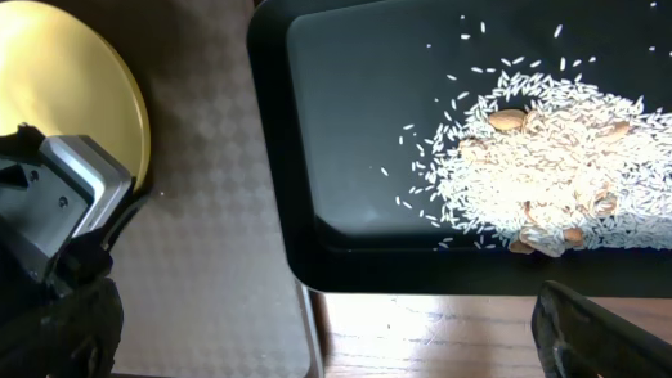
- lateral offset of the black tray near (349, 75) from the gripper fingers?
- 16 millimetres to the right
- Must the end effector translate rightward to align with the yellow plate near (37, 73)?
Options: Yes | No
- No
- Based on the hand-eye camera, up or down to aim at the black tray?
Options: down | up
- up
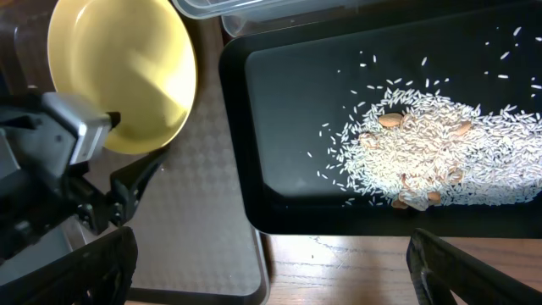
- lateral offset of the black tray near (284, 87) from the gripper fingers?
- 15 millimetres to the right
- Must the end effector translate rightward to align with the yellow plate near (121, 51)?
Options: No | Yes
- No
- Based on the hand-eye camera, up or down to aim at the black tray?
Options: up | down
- up
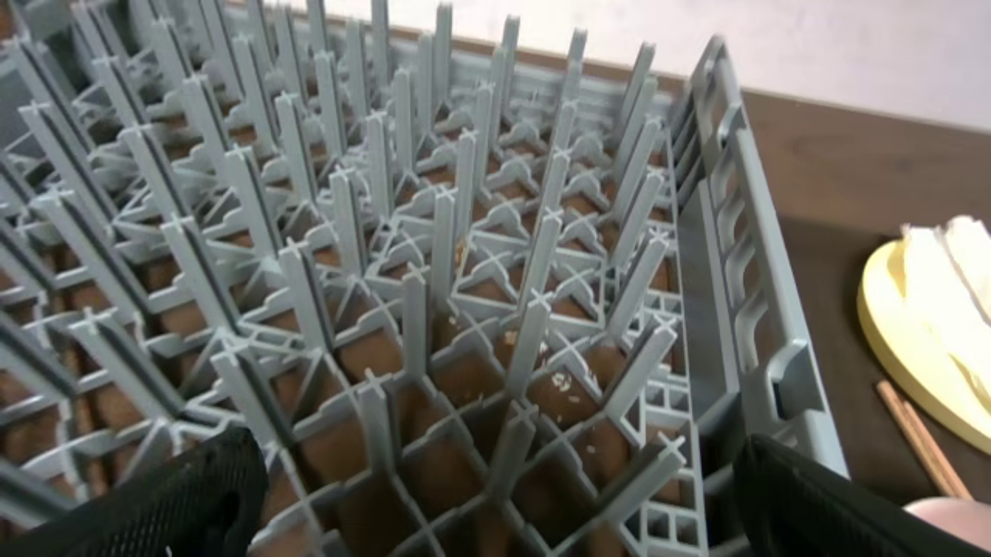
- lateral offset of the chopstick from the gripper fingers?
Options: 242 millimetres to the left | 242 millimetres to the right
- 242 millimetres to the right
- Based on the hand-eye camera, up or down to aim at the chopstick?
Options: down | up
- down
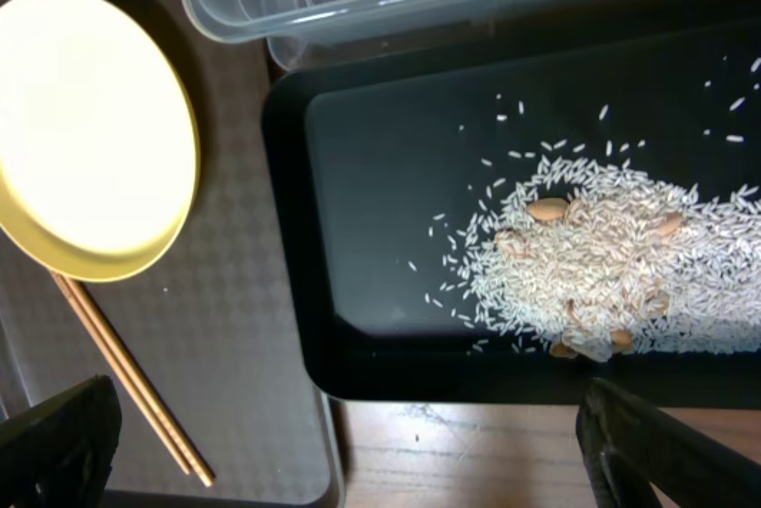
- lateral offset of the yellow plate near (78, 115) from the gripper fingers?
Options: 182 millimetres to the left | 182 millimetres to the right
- 182 millimetres to the left
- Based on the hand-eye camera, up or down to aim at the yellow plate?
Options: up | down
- up
